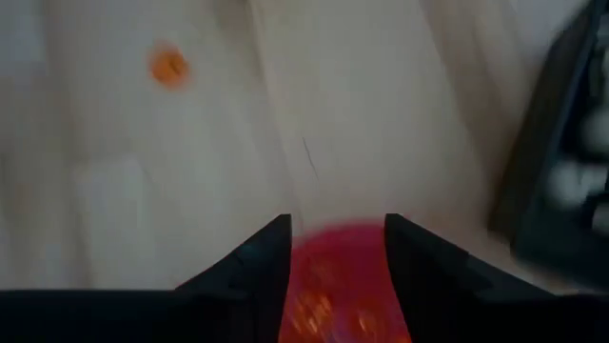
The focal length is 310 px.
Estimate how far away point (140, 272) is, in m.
0.187
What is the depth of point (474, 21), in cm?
19.7
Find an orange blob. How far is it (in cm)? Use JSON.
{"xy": [169, 70], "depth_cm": 20.0}
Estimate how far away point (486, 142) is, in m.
0.188
